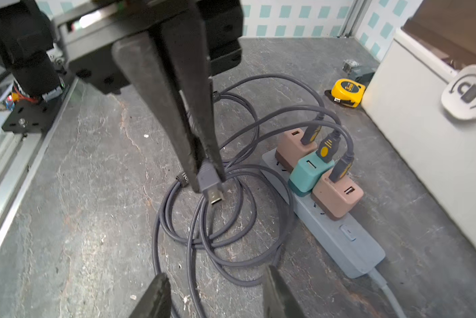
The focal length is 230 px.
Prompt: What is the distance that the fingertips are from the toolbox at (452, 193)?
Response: The toolbox is 37.0 centimeters away.

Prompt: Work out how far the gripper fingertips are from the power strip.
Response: Distance is 22.1 centimeters.

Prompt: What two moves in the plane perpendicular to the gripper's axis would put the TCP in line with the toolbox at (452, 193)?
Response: Move 31.1 centimeters right and 7.8 centimeters down.

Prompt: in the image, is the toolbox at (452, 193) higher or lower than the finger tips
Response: In the image, the toolbox at (452, 193) appears higher than the finger tips.

